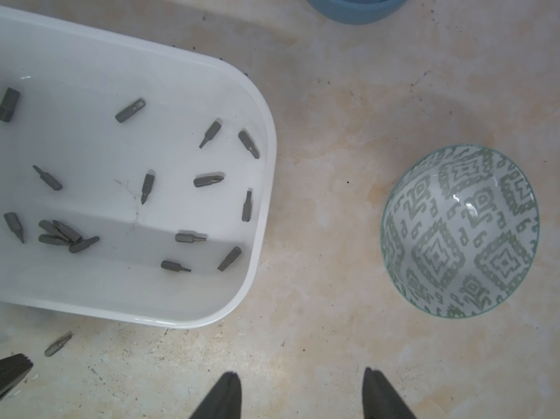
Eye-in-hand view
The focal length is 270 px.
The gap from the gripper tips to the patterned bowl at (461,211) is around 20.6 centimetres.
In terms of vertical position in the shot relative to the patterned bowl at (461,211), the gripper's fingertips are further down.
